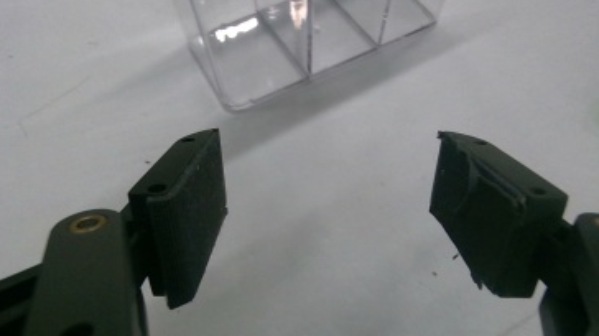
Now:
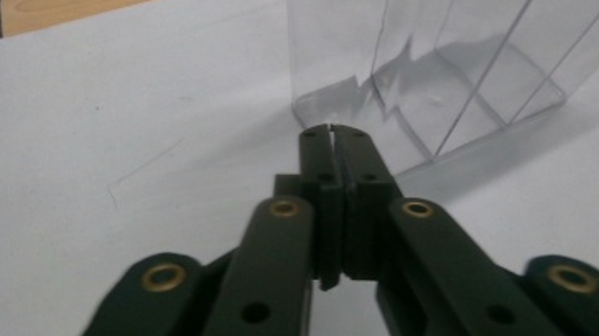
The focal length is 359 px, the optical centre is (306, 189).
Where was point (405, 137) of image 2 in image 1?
[288, 62]
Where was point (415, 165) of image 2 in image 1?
[293, 83]
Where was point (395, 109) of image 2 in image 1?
[282, 40]
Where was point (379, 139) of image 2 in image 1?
[265, 65]
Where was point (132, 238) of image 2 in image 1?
[41, 159]
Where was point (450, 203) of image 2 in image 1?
[322, 112]
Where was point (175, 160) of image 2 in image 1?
[81, 95]
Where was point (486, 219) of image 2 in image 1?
[352, 123]
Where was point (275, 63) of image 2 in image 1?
[176, 8]
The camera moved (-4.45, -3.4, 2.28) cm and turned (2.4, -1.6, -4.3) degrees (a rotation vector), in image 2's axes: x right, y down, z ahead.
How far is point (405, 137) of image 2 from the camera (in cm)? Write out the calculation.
Same point in image 1: (288, 62)
Lens distortion: small
Corrected for the turn = (288, 62) rotated by (-2.4, 1.6, 4.3) degrees = (307, 78)
Parallax in x = 307 − 405 = -98 px
Pixels from centre = 307 − 306 = 1 px
Depth = (focal length × move right − pixels from centre × move ahead) ÷ parallax = (359 × (-4.45) − 1 × 2.28) ÷ (-98) = (-1597.55 − 2.28) ÷ (-98) = -1599.83 ÷ (-98) = 16.3 cm
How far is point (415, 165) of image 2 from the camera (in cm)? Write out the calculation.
Same point in image 1: (293, 83)
Lens distortion: small
Corrected for the turn = (293, 83) rotated by (-2.4, 1.6, 4.3) degrees = (310, 99)
Parallax in x = 310 − 415 = -105 px
Pixels from centre = 310 − 306 = 4 px
Depth = (focal length × move right − pixels from centre × move ahead) ÷ parallax = (359 × (-4.45) − 4 × 2.28) ÷ (-105) = (-1597.55 − 9.12) ÷ (-105) = -1606.67 ÷ (-105) = 15.3 cm
